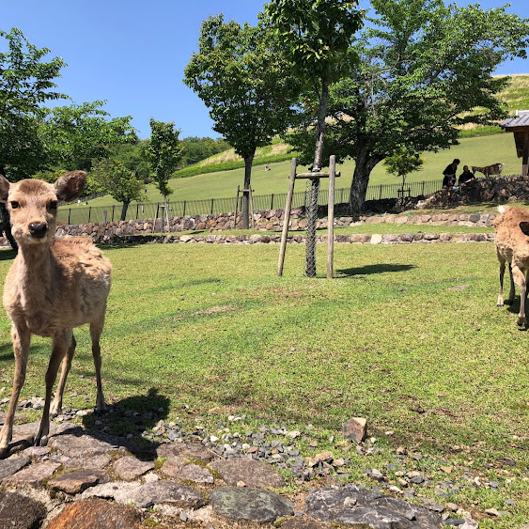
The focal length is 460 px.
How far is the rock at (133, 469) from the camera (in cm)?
357.6
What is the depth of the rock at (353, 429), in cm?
418.0
